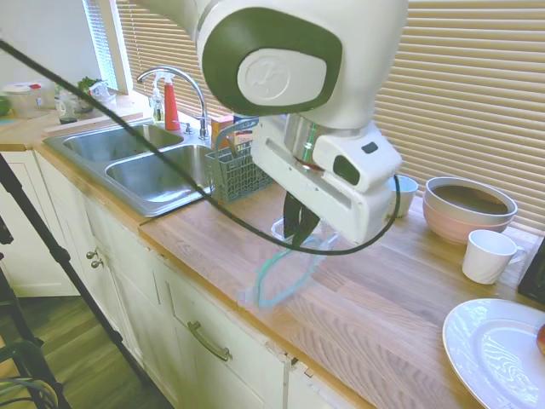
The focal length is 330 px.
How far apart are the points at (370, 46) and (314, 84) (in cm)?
5.5
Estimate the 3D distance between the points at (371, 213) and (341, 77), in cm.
13.5
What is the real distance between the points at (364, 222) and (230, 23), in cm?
22.1
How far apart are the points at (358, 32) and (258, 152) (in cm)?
21.4
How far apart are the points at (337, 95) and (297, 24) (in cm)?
7.7
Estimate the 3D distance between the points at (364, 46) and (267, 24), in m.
0.08
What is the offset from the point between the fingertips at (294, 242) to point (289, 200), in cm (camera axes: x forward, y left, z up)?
-4.8, 0.9, 6.1
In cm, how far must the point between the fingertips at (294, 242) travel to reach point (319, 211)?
11.0
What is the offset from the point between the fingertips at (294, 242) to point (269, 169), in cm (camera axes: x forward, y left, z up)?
-5.1, 3.6, 10.2
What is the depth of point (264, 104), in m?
0.27
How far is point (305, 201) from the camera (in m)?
0.41
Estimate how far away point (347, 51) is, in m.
0.27
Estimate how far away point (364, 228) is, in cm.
34.8
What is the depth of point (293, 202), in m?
0.44
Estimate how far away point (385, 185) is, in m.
0.34
